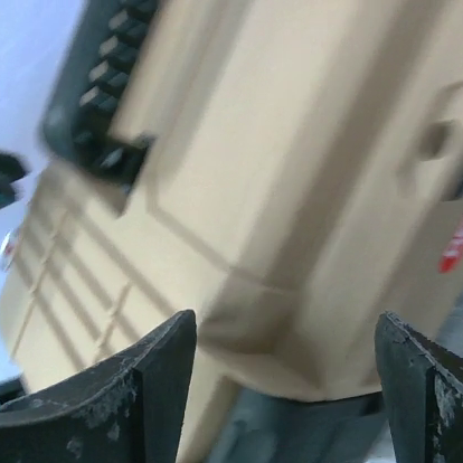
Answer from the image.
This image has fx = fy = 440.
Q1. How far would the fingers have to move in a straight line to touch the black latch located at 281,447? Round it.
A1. About 0.05 m.

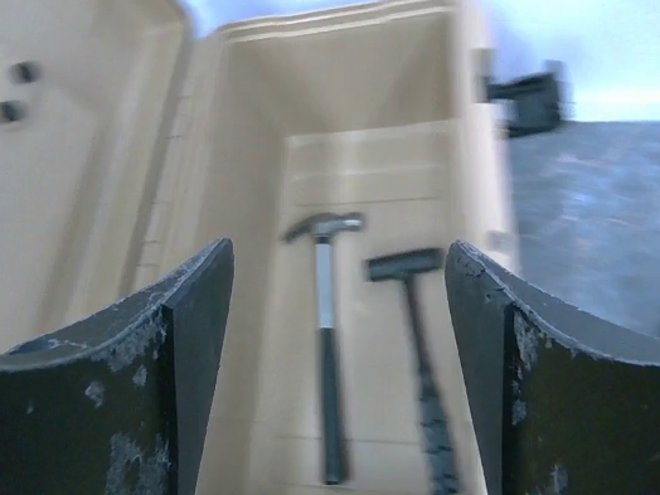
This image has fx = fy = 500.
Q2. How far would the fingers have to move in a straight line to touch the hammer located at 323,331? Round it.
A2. About 0.34 m.

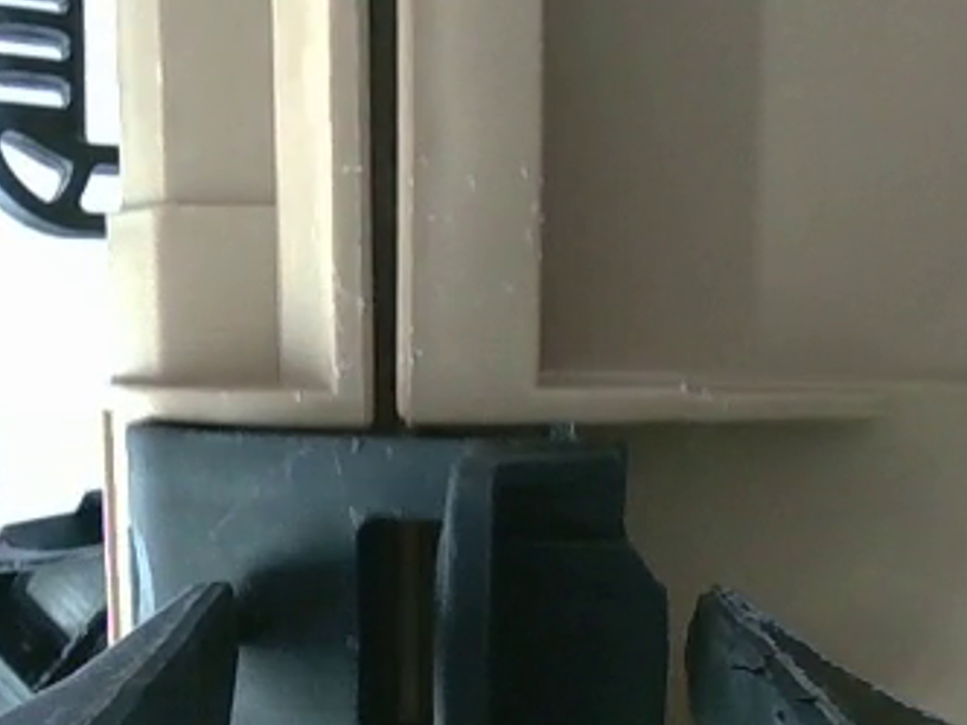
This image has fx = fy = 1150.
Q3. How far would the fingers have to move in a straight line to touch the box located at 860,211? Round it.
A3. About 0.09 m.

